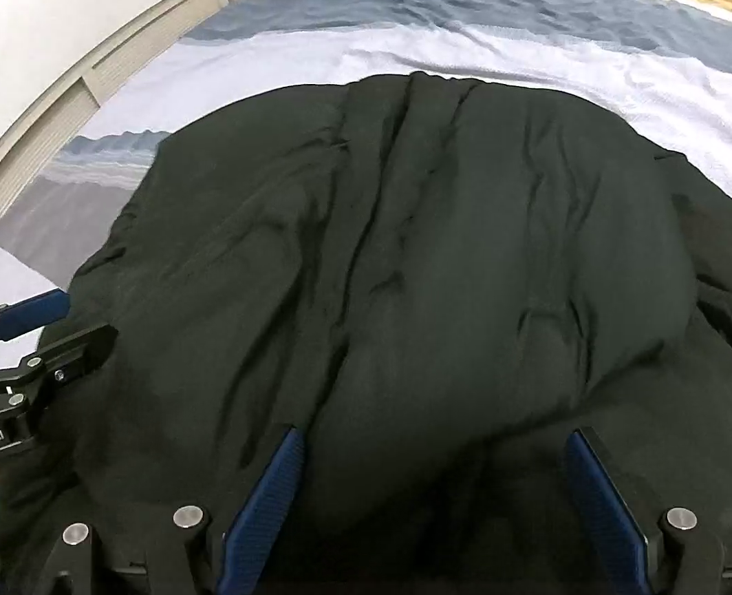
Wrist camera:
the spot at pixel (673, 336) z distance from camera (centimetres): 12.7
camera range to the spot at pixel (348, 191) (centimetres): 18.3
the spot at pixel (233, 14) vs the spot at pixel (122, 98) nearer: spot at pixel (122, 98)
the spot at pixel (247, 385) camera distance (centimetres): 14.9
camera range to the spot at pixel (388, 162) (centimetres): 18.3
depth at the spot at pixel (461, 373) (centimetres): 13.0
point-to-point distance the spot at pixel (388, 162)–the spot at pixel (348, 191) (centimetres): 2.2
